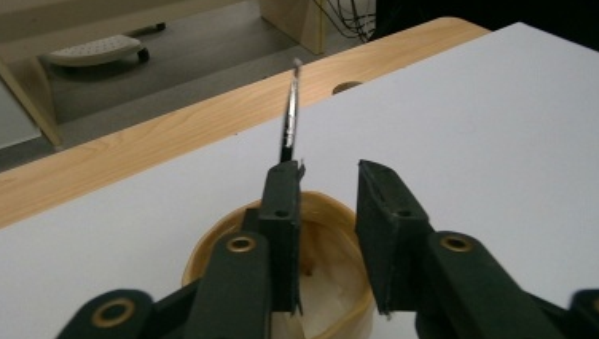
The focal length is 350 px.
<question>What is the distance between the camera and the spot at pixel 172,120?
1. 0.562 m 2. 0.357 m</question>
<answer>2</answer>
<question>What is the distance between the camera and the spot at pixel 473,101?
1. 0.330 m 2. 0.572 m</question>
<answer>1</answer>
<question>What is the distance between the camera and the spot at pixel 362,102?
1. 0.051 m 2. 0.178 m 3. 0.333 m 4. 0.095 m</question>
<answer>3</answer>
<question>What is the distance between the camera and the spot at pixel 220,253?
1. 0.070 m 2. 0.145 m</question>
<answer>1</answer>
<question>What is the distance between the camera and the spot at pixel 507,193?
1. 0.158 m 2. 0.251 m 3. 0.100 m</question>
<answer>2</answer>
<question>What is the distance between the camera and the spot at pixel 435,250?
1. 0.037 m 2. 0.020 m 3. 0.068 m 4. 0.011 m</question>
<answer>3</answer>
